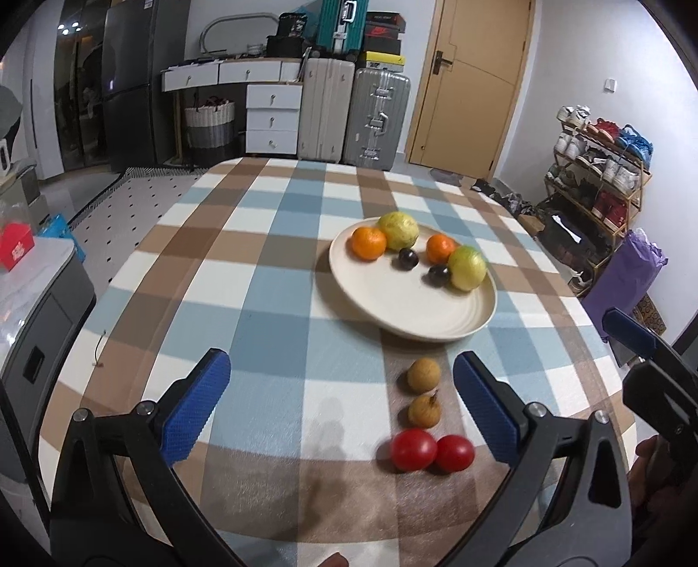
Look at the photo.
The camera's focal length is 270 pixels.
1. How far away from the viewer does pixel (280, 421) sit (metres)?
0.189
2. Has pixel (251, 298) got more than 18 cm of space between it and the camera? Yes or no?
Yes.
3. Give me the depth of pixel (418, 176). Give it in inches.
85.4
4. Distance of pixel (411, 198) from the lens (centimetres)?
55.3
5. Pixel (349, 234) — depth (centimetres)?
36.8
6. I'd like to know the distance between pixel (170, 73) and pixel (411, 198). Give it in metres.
2.103
